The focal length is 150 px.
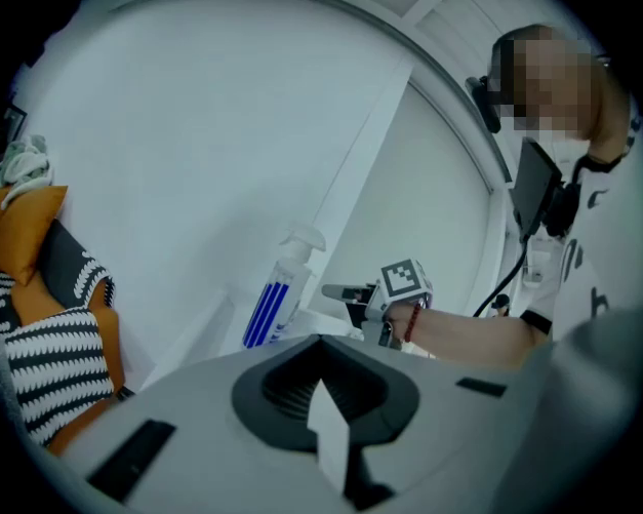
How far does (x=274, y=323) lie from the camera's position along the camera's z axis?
0.749ft

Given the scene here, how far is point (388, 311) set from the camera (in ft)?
0.755

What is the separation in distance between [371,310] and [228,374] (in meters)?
0.220

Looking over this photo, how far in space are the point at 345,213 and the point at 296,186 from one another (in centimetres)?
16.5

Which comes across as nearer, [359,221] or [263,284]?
[263,284]

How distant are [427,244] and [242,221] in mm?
947

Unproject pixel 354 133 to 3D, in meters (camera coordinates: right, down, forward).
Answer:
(0.113, -0.426, 0.448)

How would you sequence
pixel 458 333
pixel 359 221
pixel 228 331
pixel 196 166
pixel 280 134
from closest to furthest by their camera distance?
pixel 458 333, pixel 228 331, pixel 196 166, pixel 280 134, pixel 359 221

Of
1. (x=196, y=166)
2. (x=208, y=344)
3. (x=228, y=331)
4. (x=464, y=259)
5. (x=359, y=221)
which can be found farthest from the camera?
(x=464, y=259)

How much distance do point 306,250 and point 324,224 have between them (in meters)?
0.218

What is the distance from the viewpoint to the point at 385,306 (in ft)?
0.731

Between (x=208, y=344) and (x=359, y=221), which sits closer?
(x=208, y=344)

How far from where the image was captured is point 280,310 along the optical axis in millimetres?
230

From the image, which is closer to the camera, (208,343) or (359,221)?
(208,343)

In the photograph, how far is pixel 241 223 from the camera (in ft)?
1.241

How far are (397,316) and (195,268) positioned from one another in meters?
0.485

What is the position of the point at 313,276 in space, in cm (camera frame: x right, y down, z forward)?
(-2.4, 5.7, 44.9)

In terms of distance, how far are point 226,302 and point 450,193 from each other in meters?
1.393

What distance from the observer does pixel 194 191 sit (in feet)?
1.082

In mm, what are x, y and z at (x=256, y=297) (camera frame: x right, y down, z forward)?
(-179, 110, 401)

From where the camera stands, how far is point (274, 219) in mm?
403

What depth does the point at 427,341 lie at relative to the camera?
0.198 m

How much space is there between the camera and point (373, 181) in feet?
2.210
